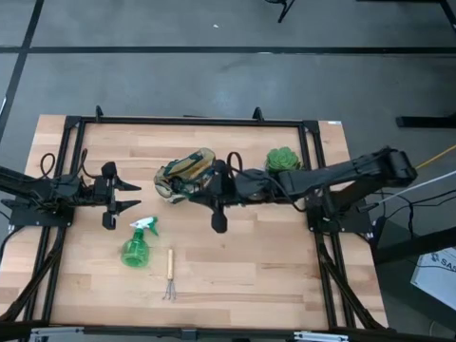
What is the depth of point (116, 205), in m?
0.832
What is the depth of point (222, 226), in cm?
73.2
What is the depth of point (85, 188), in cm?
85.1
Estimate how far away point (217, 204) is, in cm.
77.0
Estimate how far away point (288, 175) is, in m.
0.712
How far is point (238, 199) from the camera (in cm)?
73.8
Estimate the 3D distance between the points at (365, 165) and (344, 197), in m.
0.227
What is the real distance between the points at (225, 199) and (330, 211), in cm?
40.3
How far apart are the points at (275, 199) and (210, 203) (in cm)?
15.9
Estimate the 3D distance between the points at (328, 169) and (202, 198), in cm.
30.7
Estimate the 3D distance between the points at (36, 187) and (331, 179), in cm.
74.7
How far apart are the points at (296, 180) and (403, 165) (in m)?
0.232
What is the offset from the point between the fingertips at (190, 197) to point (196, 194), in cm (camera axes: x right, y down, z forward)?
1.5, -0.9, -1.1
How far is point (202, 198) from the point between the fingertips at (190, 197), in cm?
4.3
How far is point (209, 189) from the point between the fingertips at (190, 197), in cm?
6.3
